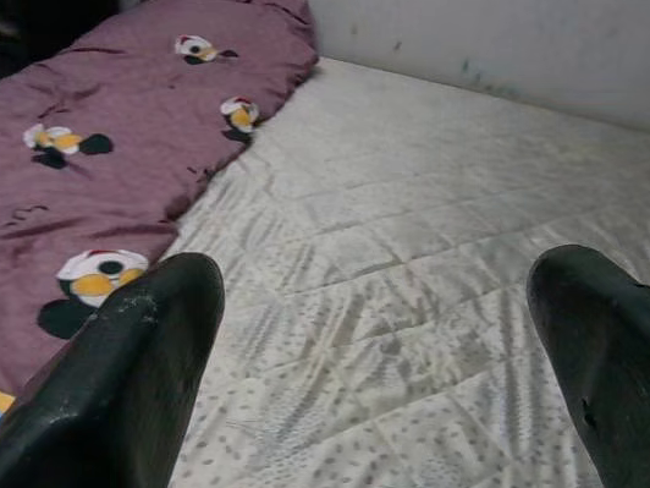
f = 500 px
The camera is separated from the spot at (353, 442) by 461 millimeters.
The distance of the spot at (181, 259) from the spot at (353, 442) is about 415 millimeters.
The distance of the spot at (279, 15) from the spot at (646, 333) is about 1273 millimeters.
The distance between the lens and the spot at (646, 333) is 64 millimeters.
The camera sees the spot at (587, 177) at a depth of 955 millimeters.
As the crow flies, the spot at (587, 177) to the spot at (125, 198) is 835 millimeters.
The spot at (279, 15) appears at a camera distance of 1197 millimeters.
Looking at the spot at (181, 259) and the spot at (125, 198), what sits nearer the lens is the spot at (181, 259).
